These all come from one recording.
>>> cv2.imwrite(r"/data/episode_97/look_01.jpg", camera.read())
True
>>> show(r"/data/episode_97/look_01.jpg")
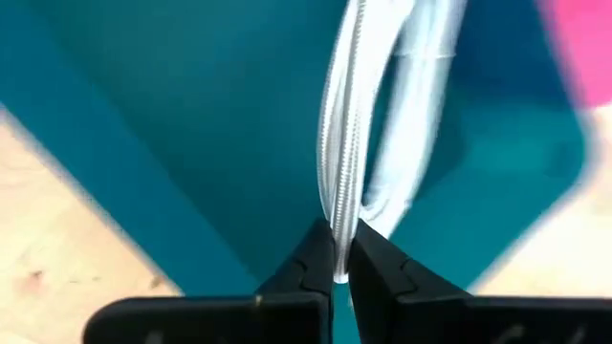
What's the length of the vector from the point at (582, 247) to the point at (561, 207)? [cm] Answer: approx. 4.8 cm
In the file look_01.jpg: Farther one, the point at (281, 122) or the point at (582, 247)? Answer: the point at (582, 247)
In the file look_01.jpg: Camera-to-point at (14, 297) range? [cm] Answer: approx. 14.0 cm
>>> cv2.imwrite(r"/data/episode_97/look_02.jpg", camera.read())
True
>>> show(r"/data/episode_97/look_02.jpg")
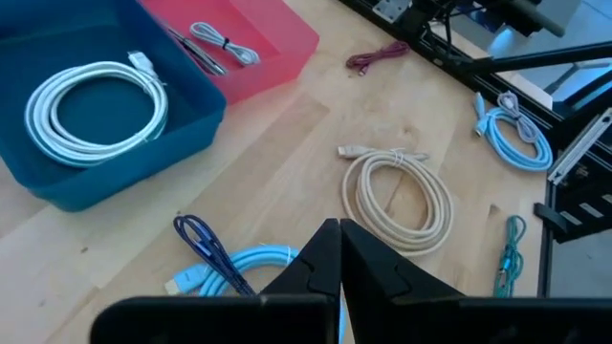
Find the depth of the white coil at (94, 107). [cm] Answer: approx. 34.6 cm
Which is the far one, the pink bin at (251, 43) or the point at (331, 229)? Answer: the pink bin at (251, 43)
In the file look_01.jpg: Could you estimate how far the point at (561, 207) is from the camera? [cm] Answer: approx. 24.4 cm
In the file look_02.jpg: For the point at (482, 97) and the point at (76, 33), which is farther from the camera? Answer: the point at (482, 97)
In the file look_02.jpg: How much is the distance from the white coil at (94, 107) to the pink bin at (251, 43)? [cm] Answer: approx. 24.4 cm
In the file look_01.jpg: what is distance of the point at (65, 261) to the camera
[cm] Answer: approx. 14.3 cm
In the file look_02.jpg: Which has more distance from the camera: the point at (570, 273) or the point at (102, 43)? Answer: the point at (570, 273)
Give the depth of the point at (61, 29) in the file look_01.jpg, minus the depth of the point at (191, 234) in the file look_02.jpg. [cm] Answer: -18.3 cm
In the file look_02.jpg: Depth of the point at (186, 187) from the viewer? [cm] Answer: approx. 33.5 cm
